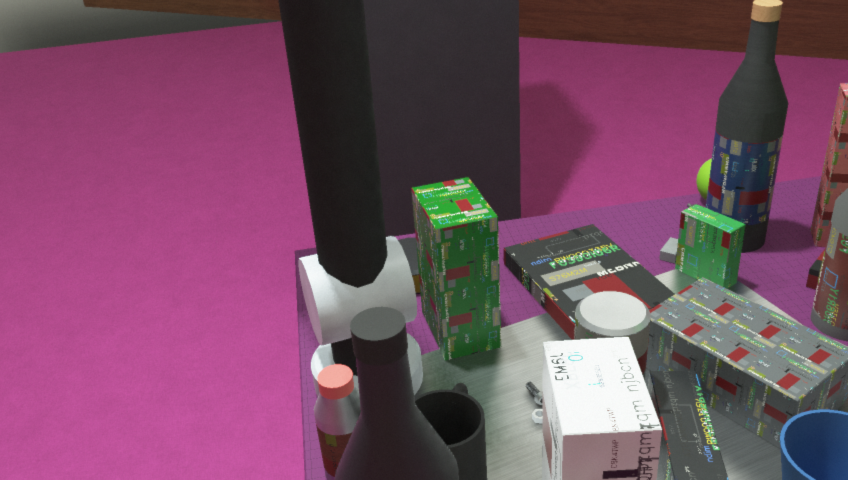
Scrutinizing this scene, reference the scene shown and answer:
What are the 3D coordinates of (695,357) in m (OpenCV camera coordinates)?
(0.260, 0.112, 0.781)

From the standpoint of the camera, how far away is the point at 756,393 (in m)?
0.736

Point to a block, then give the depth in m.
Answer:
[669,251], 1.005 m

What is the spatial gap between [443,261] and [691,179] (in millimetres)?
2258

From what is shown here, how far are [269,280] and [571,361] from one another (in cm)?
198.3

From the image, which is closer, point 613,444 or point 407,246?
point 613,444

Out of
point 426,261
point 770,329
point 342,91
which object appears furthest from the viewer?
point 426,261

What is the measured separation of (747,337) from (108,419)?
1.677 meters

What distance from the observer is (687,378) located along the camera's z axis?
77.5 centimetres

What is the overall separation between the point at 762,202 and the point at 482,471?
1.711 ft

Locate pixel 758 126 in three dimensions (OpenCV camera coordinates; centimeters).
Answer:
(38.2, -12.9, 93.1)

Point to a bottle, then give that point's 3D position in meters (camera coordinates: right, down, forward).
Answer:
[750,131], at (0.374, -0.124, 0.937)

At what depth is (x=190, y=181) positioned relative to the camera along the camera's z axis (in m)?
3.131

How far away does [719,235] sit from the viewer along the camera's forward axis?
0.921 m

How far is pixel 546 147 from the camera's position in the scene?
10.399ft

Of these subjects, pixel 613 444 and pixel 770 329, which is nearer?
pixel 613 444

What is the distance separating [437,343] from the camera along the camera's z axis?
899 millimetres

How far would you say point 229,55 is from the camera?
14.603 ft

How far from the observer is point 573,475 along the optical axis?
0.557 meters
